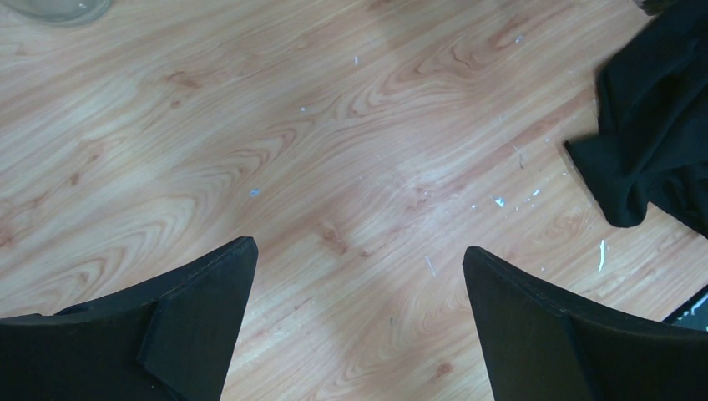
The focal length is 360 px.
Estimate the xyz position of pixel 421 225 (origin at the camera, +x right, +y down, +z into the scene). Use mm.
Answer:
(57, 20, 339)

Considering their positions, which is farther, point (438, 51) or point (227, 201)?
point (438, 51)

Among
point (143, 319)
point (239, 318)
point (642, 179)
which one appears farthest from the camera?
point (642, 179)

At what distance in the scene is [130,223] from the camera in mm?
288

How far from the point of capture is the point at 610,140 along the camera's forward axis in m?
0.353

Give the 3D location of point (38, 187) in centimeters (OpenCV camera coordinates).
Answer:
(-24.7, -1.3, 27.4)

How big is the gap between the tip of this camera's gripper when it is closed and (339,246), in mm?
177

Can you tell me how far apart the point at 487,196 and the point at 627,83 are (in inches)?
6.83

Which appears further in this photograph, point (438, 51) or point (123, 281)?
point (438, 51)

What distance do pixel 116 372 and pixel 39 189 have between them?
29.3 cm

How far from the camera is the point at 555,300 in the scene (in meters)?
0.087

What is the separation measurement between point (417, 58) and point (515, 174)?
5.81 inches

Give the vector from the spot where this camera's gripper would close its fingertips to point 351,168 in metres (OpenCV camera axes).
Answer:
(-0.008, -0.050, 0.173)

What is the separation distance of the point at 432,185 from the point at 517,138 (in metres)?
0.100

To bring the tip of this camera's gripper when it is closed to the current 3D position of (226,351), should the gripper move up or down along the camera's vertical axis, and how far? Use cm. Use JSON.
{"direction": "down", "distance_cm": 3.1}

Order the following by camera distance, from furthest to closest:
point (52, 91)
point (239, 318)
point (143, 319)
point (52, 91) → point (239, 318) → point (143, 319)

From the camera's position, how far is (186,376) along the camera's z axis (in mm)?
93

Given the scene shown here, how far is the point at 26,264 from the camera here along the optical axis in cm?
27.5

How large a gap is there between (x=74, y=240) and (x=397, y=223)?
26.6 centimetres

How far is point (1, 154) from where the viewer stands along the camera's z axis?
0.268 meters

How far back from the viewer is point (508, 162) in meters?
0.354

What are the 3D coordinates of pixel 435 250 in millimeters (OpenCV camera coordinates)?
(71, 44, 343)

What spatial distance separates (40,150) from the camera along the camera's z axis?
0.273 meters

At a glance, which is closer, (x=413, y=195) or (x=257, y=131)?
(x=257, y=131)

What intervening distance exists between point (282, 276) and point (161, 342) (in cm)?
23.8

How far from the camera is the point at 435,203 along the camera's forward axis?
34.1 centimetres

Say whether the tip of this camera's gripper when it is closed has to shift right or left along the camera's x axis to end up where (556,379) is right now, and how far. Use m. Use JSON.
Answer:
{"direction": "right", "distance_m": 0.044}
